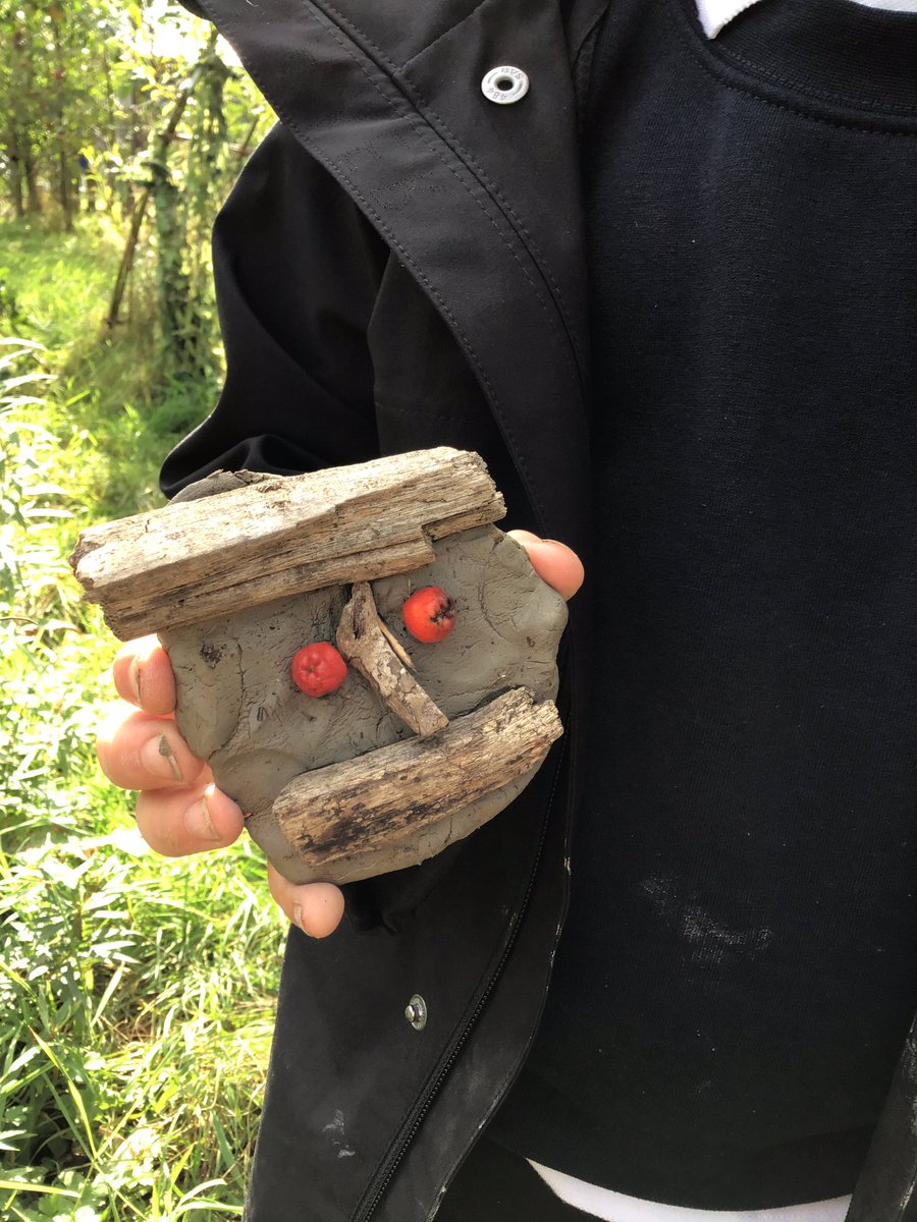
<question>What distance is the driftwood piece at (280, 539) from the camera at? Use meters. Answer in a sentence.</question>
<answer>The driftwood piece at (280, 539) sits about 0.297 m away.</answer>
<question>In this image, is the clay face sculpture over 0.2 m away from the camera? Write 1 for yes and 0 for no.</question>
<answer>1</answer>
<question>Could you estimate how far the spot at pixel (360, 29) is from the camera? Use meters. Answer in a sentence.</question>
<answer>The spot at pixel (360, 29) sits about 0.317 m away.</answer>
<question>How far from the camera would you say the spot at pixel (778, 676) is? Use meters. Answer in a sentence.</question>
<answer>The camera is 0.332 m from the spot at pixel (778, 676).</answer>
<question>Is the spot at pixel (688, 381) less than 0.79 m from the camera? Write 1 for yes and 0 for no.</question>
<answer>1</answer>
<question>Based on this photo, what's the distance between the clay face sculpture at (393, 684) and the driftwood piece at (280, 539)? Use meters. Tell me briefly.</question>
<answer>Just about 0.039 m.</answer>
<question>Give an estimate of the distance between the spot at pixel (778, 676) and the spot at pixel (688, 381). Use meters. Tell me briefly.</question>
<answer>About 0.072 m.</answer>
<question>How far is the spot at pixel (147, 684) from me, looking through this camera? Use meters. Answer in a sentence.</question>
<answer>It's 0.293 m away.</answer>
